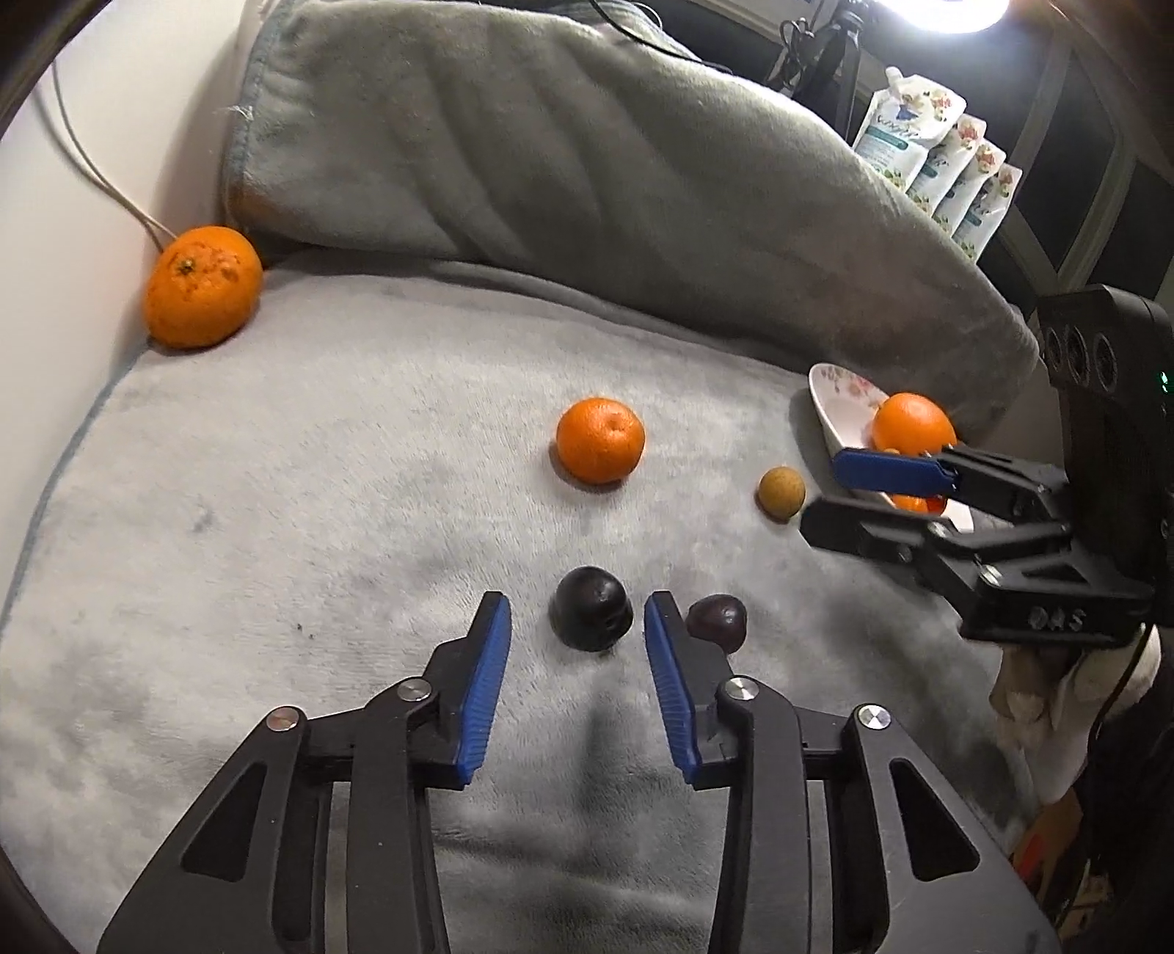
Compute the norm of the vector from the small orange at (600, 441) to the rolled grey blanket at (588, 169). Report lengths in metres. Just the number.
0.174
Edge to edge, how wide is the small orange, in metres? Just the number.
0.037
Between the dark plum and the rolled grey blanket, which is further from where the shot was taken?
rolled grey blanket
